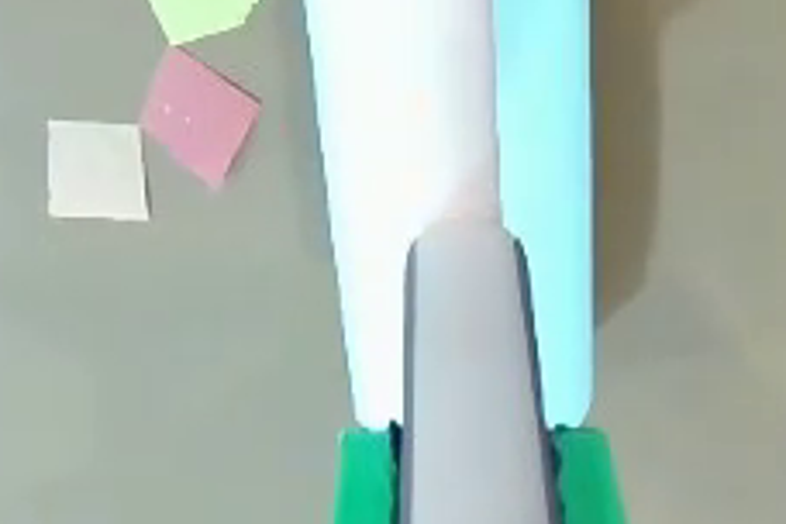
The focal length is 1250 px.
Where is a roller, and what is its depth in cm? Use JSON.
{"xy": [449, 149], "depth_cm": 19.1}
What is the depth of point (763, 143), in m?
0.24
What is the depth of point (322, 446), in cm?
30.7
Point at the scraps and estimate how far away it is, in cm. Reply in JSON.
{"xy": [174, 91], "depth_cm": 26.8}
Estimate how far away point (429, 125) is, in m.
0.19
